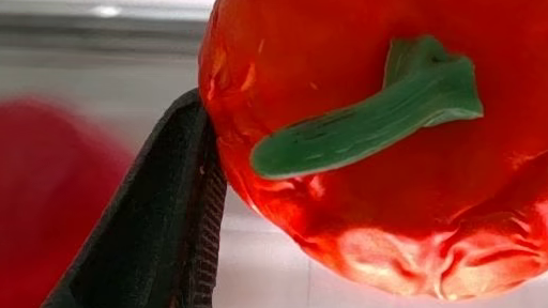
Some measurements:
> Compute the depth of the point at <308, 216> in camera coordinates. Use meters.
0.096 m
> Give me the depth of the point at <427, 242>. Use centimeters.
9.0 cm
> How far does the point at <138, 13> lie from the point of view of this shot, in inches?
8.0 in
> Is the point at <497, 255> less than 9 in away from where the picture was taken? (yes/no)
yes
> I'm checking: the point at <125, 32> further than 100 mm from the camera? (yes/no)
yes
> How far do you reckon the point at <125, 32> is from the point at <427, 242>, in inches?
5.4 in
